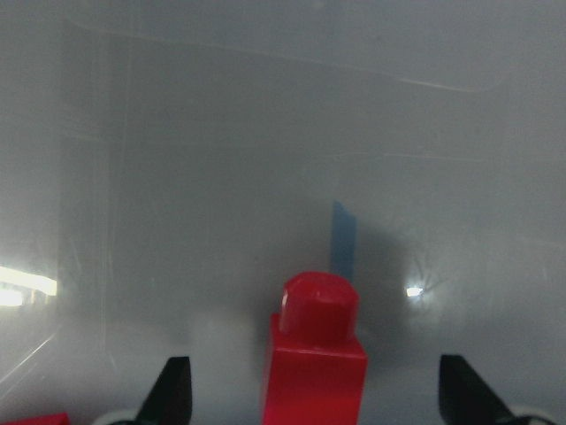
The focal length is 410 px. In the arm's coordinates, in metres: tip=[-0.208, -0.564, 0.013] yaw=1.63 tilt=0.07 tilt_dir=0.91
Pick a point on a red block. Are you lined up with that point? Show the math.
Red block: pixel (317, 359)
Going straight down, the gripper lands at: (316, 361)
Gap right in the picture ≈ -0.003 m
Gap up in the picture ≈ 0.012 m
Picture right, in the arm's axes = (cos(yaw), sin(yaw)) = (cos(1.63), sin(1.63)) = (-0.059, 0.998)
Picture up, in the arm's axes = (-sin(yaw), cos(yaw)) = (-0.998, -0.059)
Move = gap right × picture right + gap up × picture up = -0.003 × (-0.059, 0.998) + 0.012 × (-0.998, -0.059) = (-0.012, -0.004) m
Target = tip + move = (-0.208, -0.564) + (-0.012, -0.004) = (-0.220, -0.568) m
Distance to move = √((-0.012)² + (-0.004)²) = 0.013 m
Lined up (within 0.02 m)? 0.013 < 0.02, so yes
